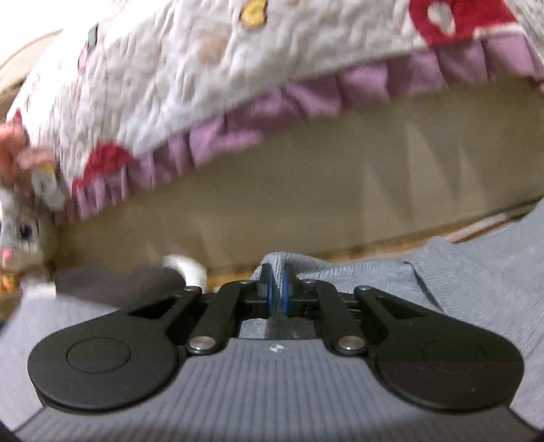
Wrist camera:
Input: Checking: how far is the surface at (104, 174) from my camera right now? [cm]
Output: 32.1 centimetres
Input: Say whether the surface at (438, 120) sits closer to the lens than the surface at (355, 340) does.
Output: No
Input: Not the pixel distance, the real one: how far is the surface at (108, 225) from the surface at (285, 202)? [cm]
Output: 31.9 centimetres
Input: Check whether the surface at (108, 225) lies at a greater depth than the surface at (157, 306).
Output: Yes
Input: Tell me how far into the scene the surface at (285, 202) sits, measured from the camera. [cm]
Output: 31.8 centimetres
